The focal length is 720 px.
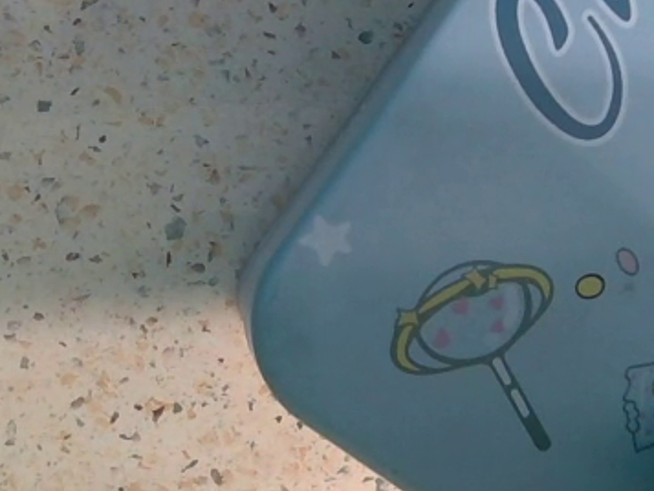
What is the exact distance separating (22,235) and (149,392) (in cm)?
4.3

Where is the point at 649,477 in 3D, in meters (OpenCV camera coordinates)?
(0.042, 0.030, 0.094)

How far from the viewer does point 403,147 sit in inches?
3.48

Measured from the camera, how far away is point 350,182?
8.7cm

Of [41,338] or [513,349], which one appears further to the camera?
[41,338]

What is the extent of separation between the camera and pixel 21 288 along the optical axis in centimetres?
15.1

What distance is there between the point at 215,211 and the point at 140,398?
0.04 m

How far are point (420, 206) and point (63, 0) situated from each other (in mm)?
108

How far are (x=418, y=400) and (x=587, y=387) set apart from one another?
0.074 ft

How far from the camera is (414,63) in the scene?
0.293 feet

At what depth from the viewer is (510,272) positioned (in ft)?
0.30

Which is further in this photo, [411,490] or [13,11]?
[13,11]

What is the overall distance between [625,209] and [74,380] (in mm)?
115

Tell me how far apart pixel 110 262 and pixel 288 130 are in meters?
0.05

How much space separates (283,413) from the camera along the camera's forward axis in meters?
0.16

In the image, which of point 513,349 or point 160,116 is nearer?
point 513,349

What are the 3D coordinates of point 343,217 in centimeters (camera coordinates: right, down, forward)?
(0.2, -0.4, 8.7)

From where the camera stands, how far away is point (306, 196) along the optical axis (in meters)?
0.09

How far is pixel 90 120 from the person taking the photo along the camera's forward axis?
155mm

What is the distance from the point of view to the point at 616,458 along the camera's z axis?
93mm

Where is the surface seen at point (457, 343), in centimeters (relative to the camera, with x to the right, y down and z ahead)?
(1.6, 1.2, 8.9)
